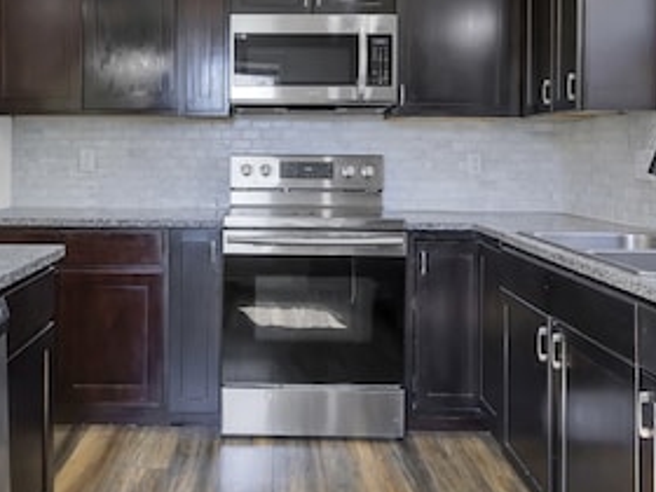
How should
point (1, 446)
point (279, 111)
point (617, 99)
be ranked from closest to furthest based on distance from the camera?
point (1, 446)
point (617, 99)
point (279, 111)

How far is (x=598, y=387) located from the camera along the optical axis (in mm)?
1985

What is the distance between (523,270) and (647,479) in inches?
34.0

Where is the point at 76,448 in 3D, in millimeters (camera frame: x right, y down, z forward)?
(-1036, 811, 2755)

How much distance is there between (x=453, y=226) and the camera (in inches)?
115

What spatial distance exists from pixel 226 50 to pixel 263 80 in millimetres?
231

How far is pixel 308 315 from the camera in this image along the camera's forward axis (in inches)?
114

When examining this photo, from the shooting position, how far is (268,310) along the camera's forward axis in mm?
2888

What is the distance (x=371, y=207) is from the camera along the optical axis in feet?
11.2

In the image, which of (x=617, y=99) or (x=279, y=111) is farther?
(x=279, y=111)

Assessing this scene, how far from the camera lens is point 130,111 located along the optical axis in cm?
304

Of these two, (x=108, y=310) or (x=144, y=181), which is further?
(x=144, y=181)

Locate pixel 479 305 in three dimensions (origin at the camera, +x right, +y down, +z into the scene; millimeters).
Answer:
(614, 231, 2961)

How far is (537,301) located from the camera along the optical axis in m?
2.37

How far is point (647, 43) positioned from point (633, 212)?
27.6 inches

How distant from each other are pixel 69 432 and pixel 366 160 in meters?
1.86

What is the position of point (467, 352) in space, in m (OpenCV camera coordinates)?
(0.57, 0.43, 3.01)

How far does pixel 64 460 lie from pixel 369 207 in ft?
5.85

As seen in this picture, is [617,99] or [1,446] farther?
[617,99]

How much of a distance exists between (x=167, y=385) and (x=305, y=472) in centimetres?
70

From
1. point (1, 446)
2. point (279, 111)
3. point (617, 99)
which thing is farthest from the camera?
point (279, 111)

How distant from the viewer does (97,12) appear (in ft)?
9.70

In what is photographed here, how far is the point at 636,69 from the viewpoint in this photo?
2666 millimetres
